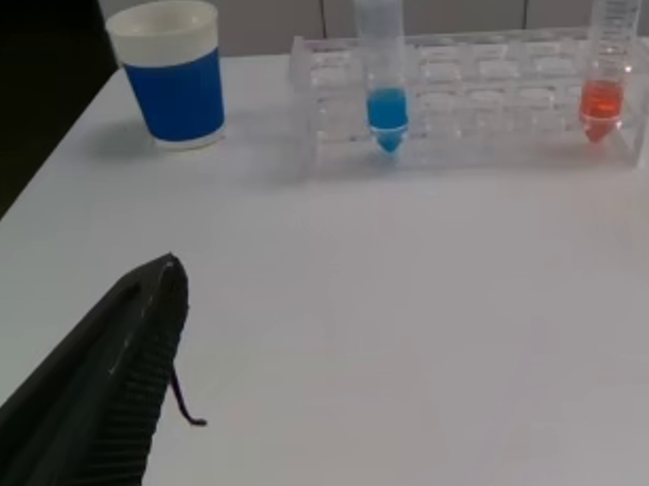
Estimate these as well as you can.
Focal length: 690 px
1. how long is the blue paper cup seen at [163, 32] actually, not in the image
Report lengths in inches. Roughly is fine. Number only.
4
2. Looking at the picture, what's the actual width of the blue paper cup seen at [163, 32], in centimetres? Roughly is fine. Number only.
6
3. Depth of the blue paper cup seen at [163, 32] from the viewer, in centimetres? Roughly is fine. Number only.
45
